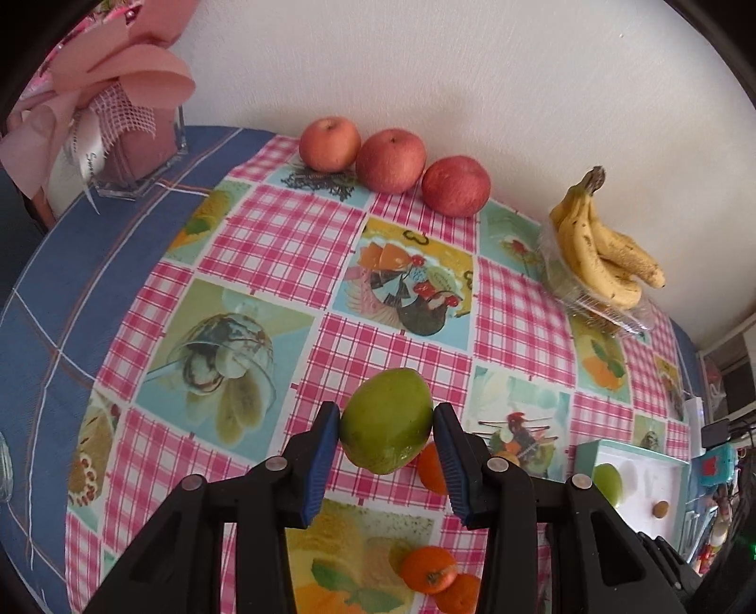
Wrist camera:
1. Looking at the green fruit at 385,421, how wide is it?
4 cm
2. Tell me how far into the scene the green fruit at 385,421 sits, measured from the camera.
11 cm
